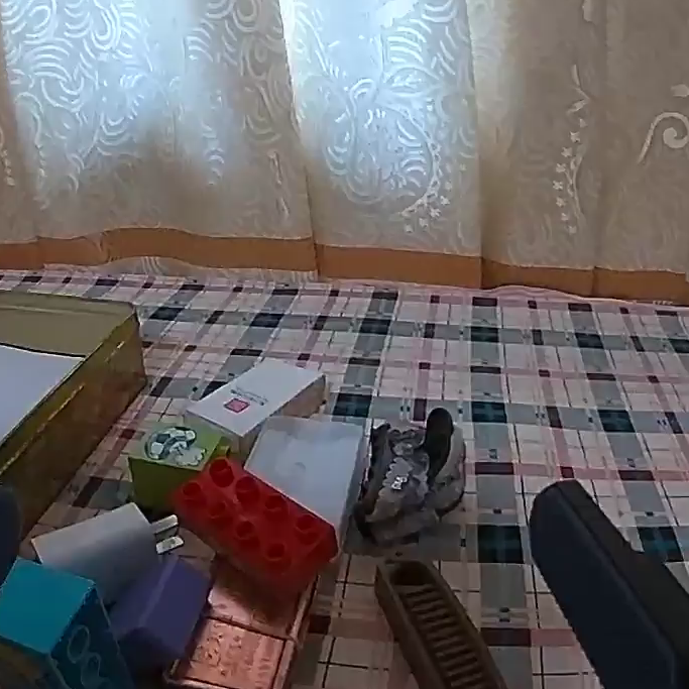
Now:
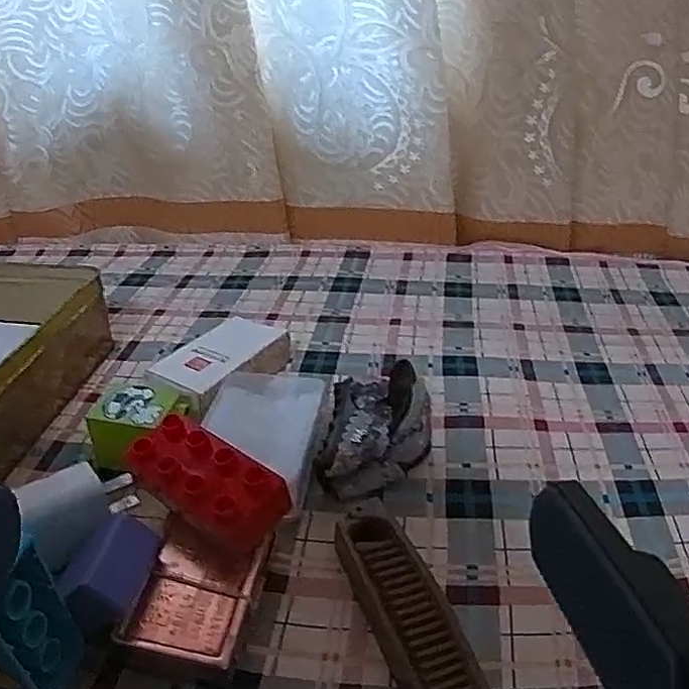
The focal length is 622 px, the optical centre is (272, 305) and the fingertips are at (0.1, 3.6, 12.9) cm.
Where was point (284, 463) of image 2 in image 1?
[329, 509]
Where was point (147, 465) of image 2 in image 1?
[196, 510]
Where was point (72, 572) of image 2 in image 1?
[122, 612]
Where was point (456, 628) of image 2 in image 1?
[492, 669]
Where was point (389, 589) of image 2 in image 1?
[429, 631]
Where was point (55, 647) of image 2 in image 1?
[106, 686]
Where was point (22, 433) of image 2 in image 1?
[60, 468]
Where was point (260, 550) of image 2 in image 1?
[305, 593]
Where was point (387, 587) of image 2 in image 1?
[427, 630]
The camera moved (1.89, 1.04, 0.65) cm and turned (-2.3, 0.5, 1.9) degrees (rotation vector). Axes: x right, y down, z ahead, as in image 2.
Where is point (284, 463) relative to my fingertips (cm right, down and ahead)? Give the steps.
Same point in image 1: (329, 509)
Lens distortion: small
Without the rotation = (329, 509) rotated by (2.3, -0.5, -1.9) degrees = (329, 480)
Parallax in x = 329 - 284 = 45 px
Pixels from centre = 329 - 272 = 57 px
Depth = (focal length * move right - pixels from centre * move ahead) / parallax = (622 * 1.89 - 57 * 0.65) / 45 = (1175.58 - 37.05) / 45 = 1138.53 / 45 = 25.3 cm
Right of the camera ~ 0.5 cm
Down from the camera ~ 6.6 cm
Offset = (right, down, depth) - fingertips = (0.5, 6.6, 25.3) - (0.1, 3.6, 12.9) = (0.4, 3.0, 12.4) cm
Between the fingers? no
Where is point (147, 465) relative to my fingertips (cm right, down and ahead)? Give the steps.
Same point in image 1: (196, 510)
Lens distortion: small
Without the rotation = (196, 510) rotated by (2.3, -0.5, -1.9) degrees = (198, 485)
Parallax in x = 198 - 147 = 51 px
Pixels from centre = 198 - 272 = -74 px
Depth = (focal length * move right - pixels from centre * move ahead) / parallax = (622 * 1.89 - (-74) * 0.65) / 51 = (1175.58 - (-48.1)) / 51 = 1223.68 / 51 = 24.0 cm
Right of the camera ~ -5.0 cm
Down from the camera ~ 6.4 cm
Offset = (right, down, depth) - fingertips = (-5.0, 6.4, 24.0) - (0.1, 3.6, 12.9) = (-5.1, 2.8, 11.1) cm
Between the fingers? no
